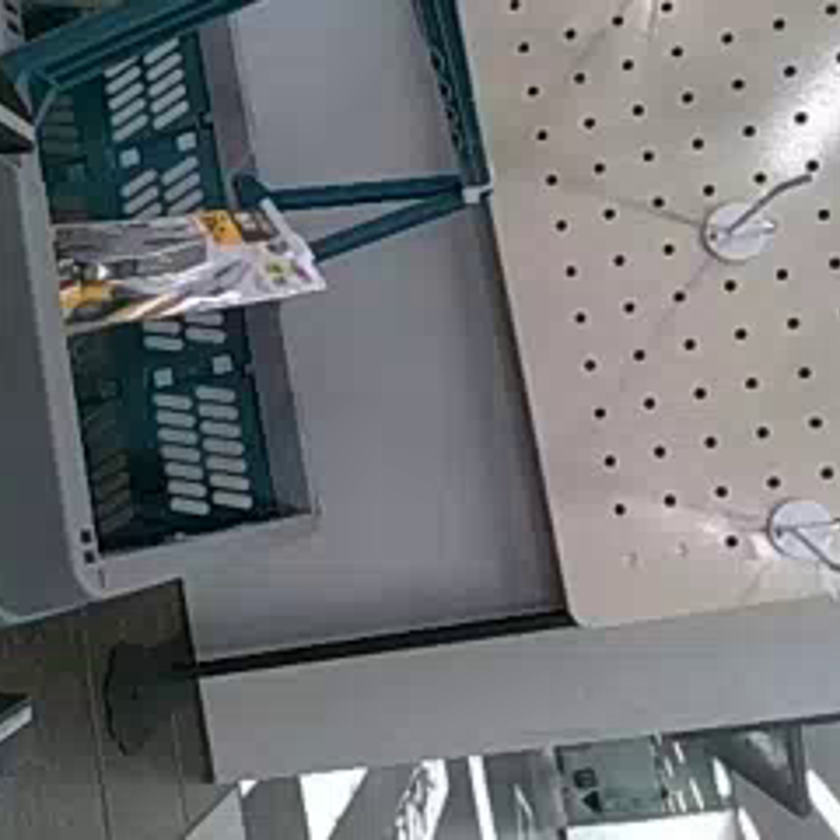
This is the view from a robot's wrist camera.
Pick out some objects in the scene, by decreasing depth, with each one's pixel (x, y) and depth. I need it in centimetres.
- white pegboard hook: [729, 232], 43.6 cm
- packaged tool: [110, 271], 30.1 cm

